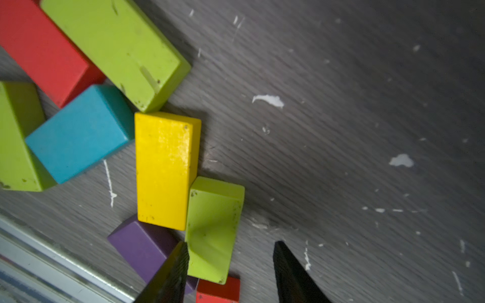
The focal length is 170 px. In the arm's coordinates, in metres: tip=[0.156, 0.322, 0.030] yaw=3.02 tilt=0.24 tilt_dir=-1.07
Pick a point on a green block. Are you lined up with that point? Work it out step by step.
Green block: at (212, 228)
Going straight down, the gripper lands at: (235, 245)
Error right in the image ≈ -0.013 m
Error up in the image ≈ 0.010 m
Image right, in the arm's axes = (cos(yaw), sin(yaw)) = (cos(3.02), sin(3.02)) = (-0.993, 0.121)
Image up, in the arm's axes = (-sin(yaw), cos(yaw)) = (-0.121, -0.993)
Move = error right * image right + error up * image up = -0.013 * (-0.993, 0.121) + 0.010 * (-0.121, -0.993) = (0.012, -0.012) m
Goal = tip + move = (0.156, 0.322) + (0.012, -0.012) = (0.168, 0.310) m
Length of the move = sqrt(0.012^2 + (-0.012)^2) = 0.017 m
Lined up (within 0.02 m)? 0.017 < 0.02, so yes
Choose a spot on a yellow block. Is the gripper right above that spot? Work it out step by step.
Yellow block: at (164, 170)
Going straight down, the gripper lands at: (235, 245)
Error right in the image ≈ -0.037 m
Error up in the image ≈ 0.042 m
Image right, in the arm's axes = (cos(yaw), sin(yaw)) = (cos(3.02), sin(3.02)) = (-0.993, 0.121)
Image up, in the arm's axes = (-sin(yaw), cos(yaw)) = (-0.121, -0.993)
Move = error right * image right + error up * image up = -0.037 * (-0.993, 0.121) + 0.042 * (-0.121, -0.993) = (0.032, -0.046) m
Goal = tip + move = (0.156, 0.322) + (0.032, -0.046) = (0.188, 0.276) m
Length of the move = sqrt(0.032^2 + (-0.046)^2) = 0.056 m
Lined up (within 0.02 m)? 0.056 >= 0.02, so no
